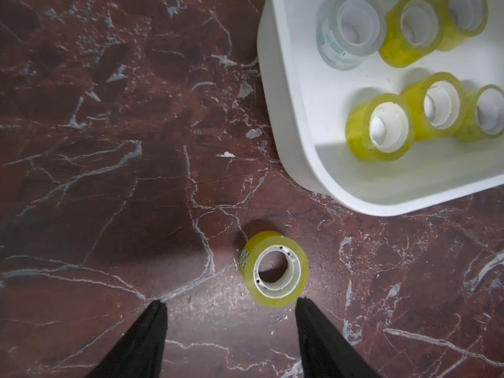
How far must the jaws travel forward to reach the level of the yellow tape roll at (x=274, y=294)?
4.2cm.
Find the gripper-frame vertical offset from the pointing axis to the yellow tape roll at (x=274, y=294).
4.5cm down.
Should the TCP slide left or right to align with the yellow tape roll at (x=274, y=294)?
Right.
